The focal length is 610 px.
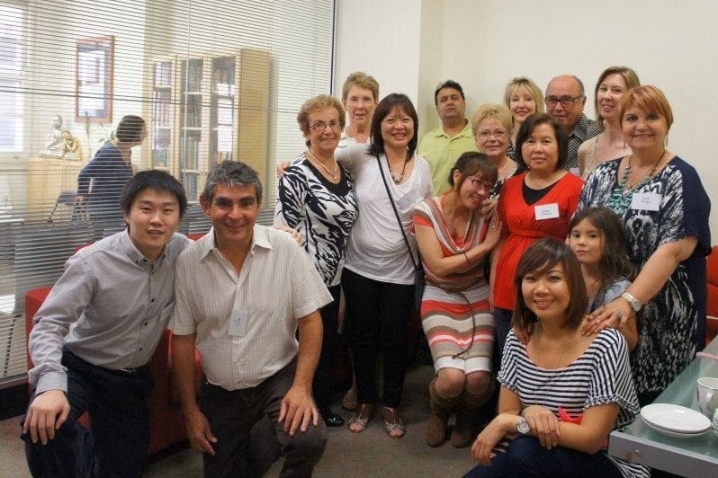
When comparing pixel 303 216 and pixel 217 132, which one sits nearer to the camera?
pixel 303 216

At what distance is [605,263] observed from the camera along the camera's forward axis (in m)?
2.11

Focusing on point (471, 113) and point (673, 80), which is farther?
point (471, 113)

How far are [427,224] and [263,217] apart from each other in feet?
6.07

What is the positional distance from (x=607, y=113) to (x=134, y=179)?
2.09 metres

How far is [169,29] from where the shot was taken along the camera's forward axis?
144 inches

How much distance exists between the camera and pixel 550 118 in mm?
2488

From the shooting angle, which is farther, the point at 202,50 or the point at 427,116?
the point at 427,116

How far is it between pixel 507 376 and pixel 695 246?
0.80 m

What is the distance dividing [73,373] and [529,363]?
1532 mm

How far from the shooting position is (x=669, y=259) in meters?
2.05

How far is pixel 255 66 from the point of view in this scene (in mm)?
4230

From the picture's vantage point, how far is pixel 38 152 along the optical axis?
3125 millimetres

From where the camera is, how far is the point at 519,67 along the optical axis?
436 centimetres

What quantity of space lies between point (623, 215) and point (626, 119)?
1.11 ft

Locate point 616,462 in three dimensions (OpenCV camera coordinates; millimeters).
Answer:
(752, 652, 1778)

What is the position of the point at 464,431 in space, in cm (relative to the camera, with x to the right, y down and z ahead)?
(51, 93, 294)

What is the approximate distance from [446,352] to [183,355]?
1.19 metres

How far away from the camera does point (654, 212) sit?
6.93ft

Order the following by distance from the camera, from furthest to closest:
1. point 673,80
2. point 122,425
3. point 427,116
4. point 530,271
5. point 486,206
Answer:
point 427,116 → point 673,80 → point 486,206 → point 122,425 → point 530,271

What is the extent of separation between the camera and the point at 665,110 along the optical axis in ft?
6.88

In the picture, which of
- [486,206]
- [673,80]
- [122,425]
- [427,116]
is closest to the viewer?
[122,425]

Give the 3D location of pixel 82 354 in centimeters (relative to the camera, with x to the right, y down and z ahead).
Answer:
(-97, 41, 215)
